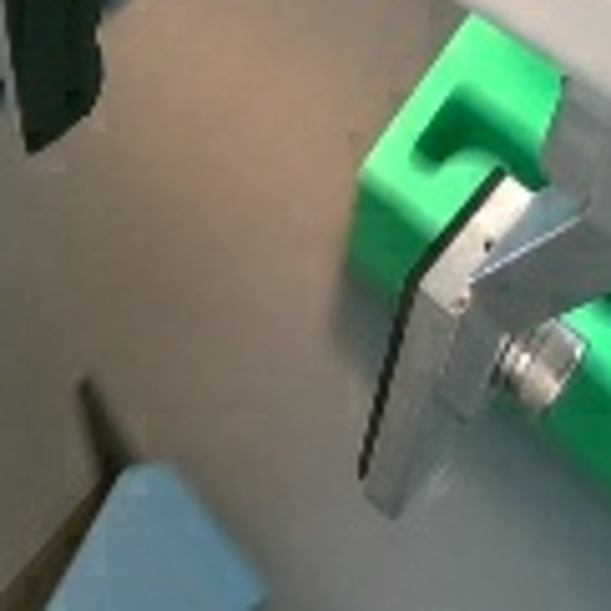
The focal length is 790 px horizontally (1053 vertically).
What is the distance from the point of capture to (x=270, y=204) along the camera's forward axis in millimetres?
397

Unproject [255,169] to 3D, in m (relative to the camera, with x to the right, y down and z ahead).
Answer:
(-0.026, -0.051, 0.404)

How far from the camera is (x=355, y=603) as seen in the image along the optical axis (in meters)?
0.322

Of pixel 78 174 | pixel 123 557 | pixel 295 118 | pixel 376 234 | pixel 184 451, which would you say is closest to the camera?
pixel 123 557

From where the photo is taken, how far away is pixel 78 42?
0.504ft

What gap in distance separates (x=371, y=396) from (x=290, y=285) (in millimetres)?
56

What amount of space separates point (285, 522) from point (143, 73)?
20.0 cm

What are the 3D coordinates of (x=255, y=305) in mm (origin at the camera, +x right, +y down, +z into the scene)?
(-24, 0, 373)

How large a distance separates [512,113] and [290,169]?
0.104m

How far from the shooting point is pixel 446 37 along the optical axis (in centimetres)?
45.2

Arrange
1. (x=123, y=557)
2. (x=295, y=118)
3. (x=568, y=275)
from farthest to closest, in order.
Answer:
1. (x=295, y=118)
2. (x=123, y=557)
3. (x=568, y=275)

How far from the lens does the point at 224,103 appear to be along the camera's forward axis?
16.49 inches

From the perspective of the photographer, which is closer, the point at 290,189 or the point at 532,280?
the point at 532,280

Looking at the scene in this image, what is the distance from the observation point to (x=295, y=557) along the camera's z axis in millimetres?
327

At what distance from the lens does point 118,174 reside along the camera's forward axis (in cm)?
39.4

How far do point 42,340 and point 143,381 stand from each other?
5.0 centimetres

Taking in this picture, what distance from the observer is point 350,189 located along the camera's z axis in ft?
1.332

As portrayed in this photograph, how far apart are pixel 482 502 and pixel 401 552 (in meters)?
0.040

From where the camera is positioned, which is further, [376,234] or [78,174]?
[78,174]

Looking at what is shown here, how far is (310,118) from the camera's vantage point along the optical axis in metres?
0.421

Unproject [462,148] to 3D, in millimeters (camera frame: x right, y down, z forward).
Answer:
(71, -54, 393)

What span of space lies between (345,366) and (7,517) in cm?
15.9

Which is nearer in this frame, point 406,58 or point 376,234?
point 376,234
